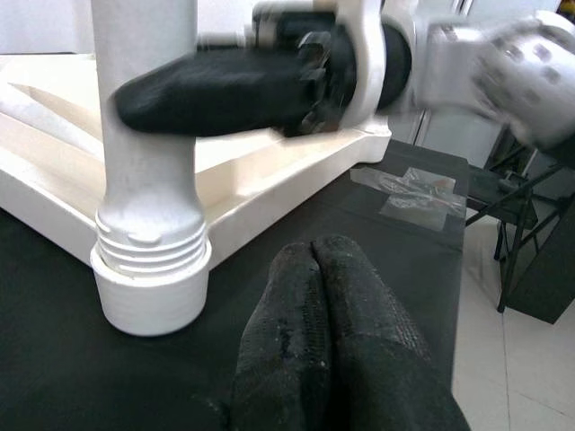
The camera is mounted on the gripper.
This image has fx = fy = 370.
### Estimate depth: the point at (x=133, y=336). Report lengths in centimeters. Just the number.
16.9

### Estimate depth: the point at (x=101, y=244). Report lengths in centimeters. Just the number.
15.3

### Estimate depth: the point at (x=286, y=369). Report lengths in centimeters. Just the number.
5.6

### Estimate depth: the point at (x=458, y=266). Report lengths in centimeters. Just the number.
29.3

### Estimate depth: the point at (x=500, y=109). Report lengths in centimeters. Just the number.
17.8

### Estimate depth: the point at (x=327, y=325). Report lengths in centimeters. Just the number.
6.5

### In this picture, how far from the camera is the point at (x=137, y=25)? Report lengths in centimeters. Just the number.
10.3

